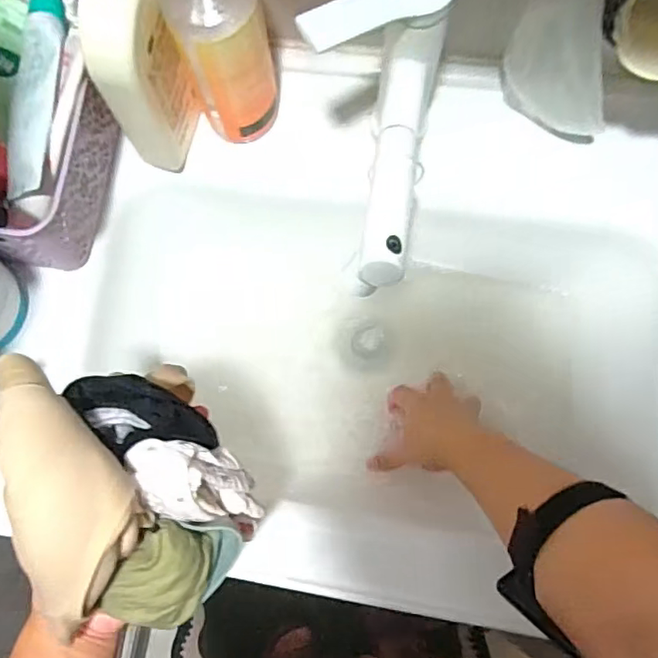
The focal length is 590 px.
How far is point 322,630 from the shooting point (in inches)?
46.13

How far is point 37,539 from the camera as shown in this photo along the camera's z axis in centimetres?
27.0

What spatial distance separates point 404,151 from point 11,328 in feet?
1.189

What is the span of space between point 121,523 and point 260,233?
406 mm

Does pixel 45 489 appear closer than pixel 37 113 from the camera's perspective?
Yes

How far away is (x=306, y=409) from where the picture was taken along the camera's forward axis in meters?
0.617

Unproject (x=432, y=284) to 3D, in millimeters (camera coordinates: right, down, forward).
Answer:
(102, -39, 625)

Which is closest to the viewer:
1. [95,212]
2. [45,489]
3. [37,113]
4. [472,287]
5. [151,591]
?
[45,489]

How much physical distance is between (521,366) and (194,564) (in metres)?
0.414

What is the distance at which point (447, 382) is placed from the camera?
1.937 feet

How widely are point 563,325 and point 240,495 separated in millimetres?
389

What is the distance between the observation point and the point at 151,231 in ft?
1.950

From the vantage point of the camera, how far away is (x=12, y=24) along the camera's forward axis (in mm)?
522

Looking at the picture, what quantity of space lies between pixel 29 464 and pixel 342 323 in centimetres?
40.3

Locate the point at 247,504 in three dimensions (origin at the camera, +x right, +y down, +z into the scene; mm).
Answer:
(-53, 112, 357)

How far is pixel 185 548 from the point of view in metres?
0.304

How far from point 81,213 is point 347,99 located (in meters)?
0.256

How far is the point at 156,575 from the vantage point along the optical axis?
29.7 centimetres

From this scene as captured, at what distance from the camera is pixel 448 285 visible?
625 mm

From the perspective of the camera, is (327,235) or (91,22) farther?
(327,235)

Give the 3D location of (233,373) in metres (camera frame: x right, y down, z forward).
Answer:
(-0.102, 0.050, 0.620)

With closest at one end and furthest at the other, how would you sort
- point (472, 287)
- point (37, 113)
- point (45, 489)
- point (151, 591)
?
1. point (45, 489)
2. point (151, 591)
3. point (37, 113)
4. point (472, 287)

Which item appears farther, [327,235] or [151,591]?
[327,235]
